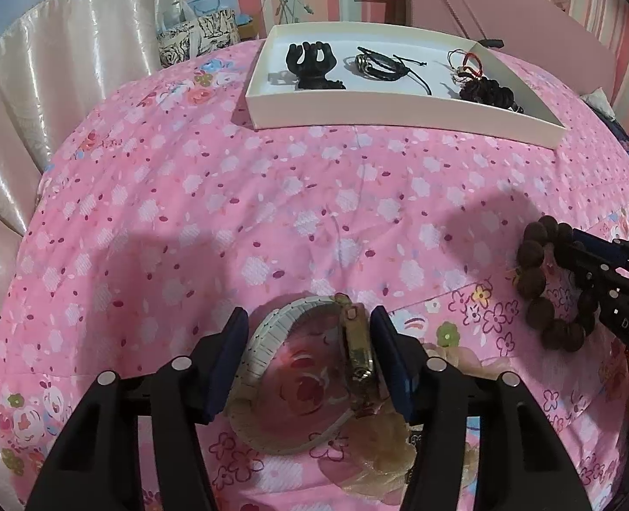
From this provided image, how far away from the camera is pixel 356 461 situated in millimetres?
87

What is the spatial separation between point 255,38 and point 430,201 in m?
0.801

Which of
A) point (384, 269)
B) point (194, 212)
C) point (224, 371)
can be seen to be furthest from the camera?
point (194, 212)

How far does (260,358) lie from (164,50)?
683mm

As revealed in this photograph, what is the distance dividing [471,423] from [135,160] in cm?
29.4

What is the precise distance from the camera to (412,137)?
0.193 m

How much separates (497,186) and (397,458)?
0.628 ft

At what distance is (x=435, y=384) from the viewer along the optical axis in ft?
0.212

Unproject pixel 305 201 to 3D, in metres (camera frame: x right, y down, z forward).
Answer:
(-0.006, -0.033, 0.164)

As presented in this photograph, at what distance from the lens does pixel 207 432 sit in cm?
10.2

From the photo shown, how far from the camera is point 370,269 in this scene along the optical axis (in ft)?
0.463

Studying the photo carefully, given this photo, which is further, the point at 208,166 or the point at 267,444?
the point at 208,166

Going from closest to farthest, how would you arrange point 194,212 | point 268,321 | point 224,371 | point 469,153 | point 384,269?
point 224,371 → point 268,321 → point 384,269 → point 194,212 → point 469,153

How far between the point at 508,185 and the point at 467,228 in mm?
70

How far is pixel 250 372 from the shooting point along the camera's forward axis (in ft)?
0.354

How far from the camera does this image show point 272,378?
117 millimetres

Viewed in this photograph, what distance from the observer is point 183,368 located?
0.228 feet

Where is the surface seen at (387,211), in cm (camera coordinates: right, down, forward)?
(4.5, -2.6, 15.8)

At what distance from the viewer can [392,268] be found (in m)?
0.141

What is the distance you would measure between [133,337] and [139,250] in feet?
0.187

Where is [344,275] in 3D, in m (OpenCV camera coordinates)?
(0.016, 0.011, 0.140)

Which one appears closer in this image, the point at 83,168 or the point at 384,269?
the point at 384,269

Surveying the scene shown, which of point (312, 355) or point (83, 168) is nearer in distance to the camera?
point (312, 355)
